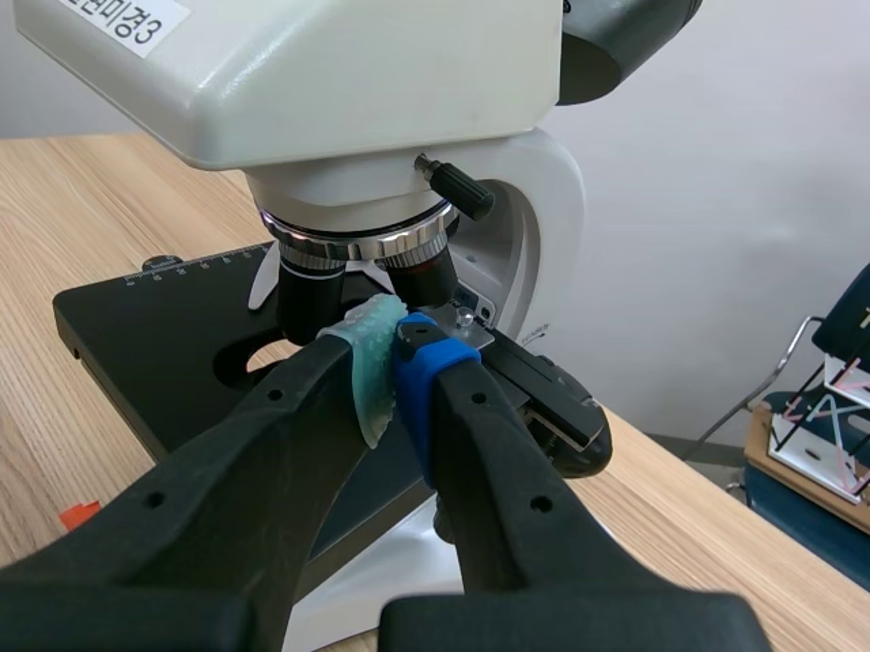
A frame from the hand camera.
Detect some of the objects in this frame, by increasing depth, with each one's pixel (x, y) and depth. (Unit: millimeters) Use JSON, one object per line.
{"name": "orange plastic piece", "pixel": [76, 515], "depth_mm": 308}
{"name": "blue chair", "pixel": [839, 334], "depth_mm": 1012}

